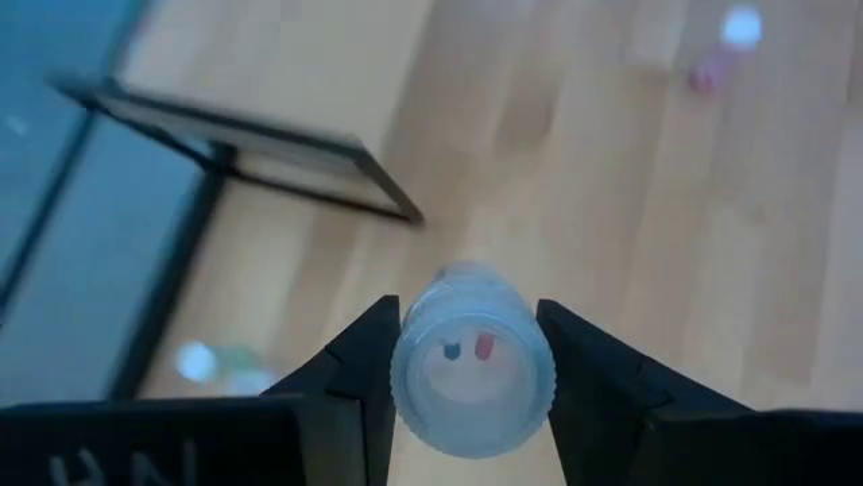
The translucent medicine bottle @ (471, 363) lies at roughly 0.08 meters from the camera.
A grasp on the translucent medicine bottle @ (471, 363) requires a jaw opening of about 0.03 meters.
